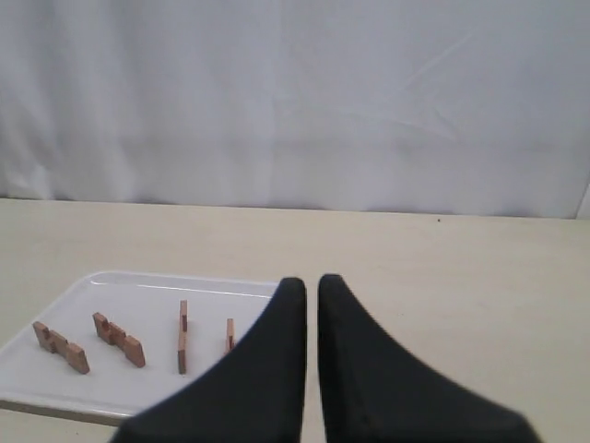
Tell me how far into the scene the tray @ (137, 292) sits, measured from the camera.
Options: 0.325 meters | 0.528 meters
0.528 meters
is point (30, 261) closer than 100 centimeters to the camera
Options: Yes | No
Yes
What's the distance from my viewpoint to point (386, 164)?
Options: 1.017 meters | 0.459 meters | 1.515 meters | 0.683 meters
0.683 meters
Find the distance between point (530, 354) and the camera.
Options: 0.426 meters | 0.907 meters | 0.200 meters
0.426 meters
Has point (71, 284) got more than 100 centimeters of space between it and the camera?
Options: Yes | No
No
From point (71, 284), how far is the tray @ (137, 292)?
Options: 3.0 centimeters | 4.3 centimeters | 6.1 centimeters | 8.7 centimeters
8.7 centimeters
